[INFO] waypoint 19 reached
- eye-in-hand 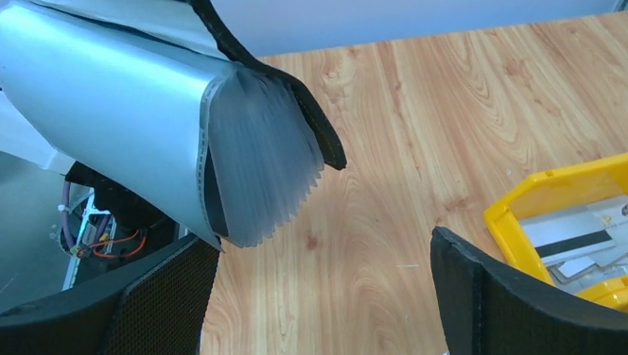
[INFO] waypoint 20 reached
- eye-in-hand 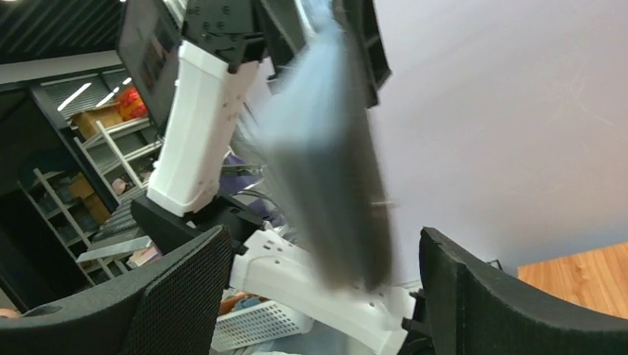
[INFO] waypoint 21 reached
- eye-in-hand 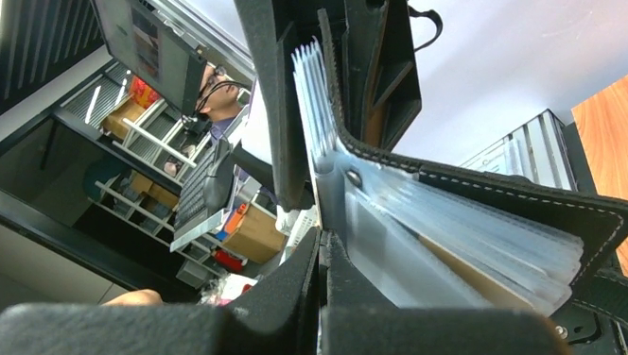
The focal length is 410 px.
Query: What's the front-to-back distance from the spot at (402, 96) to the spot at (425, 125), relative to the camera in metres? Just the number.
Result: 0.54
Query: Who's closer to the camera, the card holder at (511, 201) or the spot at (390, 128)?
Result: card holder at (511, 201)
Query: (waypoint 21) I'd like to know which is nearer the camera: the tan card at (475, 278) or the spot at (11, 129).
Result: tan card at (475, 278)
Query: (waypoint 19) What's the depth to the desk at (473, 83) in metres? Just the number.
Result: 0.56
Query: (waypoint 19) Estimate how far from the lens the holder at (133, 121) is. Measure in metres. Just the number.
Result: 0.11
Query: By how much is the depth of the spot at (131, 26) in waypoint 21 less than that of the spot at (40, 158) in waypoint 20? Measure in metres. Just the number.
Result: 3.64
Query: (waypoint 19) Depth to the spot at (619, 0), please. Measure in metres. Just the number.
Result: 0.65
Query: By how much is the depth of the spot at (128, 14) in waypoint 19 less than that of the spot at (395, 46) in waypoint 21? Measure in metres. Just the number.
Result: 0.09
